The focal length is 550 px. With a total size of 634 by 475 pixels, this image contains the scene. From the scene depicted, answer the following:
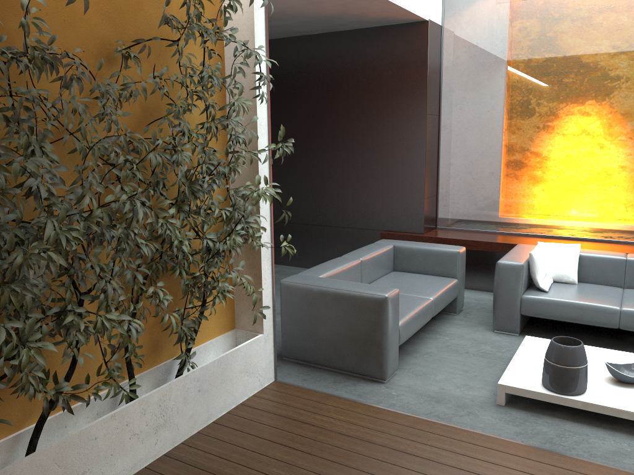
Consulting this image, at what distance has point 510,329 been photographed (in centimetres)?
485

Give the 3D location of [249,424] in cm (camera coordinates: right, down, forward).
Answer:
(-41, 115, 338)

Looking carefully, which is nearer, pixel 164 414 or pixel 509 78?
pixel 164 414

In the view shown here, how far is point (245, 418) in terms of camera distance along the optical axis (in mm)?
3455

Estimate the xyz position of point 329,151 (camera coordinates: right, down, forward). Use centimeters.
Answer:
(15, -108, 694)

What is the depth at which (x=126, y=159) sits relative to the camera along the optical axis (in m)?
2.61

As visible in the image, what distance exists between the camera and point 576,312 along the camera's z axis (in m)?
4.54

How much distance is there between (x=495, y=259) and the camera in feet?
20.0

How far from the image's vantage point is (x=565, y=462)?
2948 mm

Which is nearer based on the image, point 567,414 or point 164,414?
point 164,414

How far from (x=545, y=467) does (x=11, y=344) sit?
2653 millimetres

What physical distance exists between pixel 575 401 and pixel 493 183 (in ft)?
11.6

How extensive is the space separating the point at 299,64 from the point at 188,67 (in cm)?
401

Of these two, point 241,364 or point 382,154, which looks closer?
point 241,364

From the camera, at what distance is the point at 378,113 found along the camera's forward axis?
6522 millimetres

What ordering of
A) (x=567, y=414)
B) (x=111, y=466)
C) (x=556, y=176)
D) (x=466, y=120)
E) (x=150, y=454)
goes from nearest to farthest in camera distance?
1. (x=111, y=466)
2. (x=150, y=454)
3. (x=567, y=414)
4. (x=556, y=176)
5. (x=466, y=120)

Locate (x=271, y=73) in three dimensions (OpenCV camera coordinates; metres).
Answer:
(-0.60, -2.15, 7.19)

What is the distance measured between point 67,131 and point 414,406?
263 cm

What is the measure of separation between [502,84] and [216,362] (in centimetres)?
465

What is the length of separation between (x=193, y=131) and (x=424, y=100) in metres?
3.74

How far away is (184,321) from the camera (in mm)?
3104

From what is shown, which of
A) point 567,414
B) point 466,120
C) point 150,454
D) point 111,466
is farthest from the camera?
point 466,120

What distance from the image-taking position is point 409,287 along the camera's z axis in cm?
498
